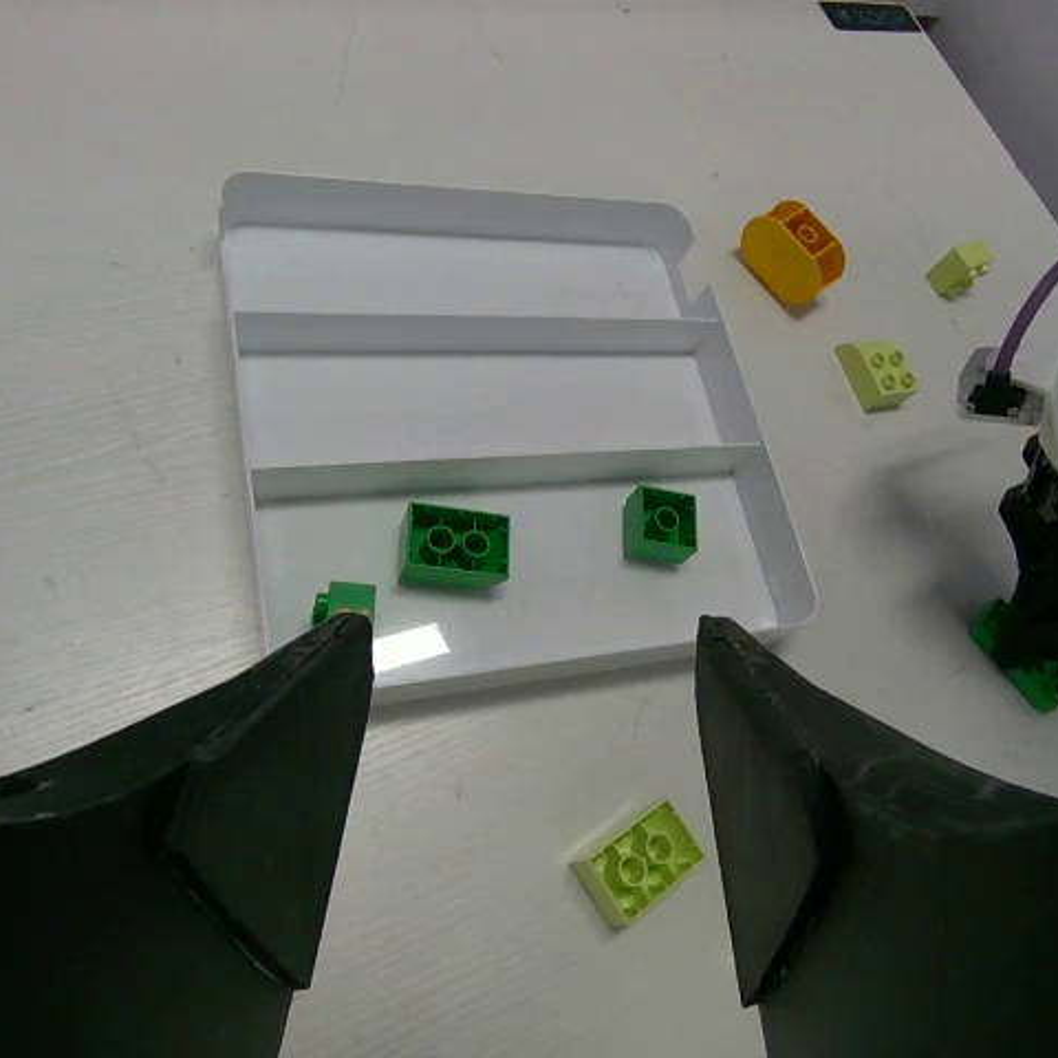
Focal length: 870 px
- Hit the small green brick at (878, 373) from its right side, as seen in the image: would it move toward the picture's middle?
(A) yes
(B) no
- A
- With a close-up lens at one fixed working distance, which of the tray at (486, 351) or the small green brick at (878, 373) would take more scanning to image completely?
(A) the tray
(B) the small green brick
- A
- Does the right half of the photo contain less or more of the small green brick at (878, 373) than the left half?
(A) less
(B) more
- B
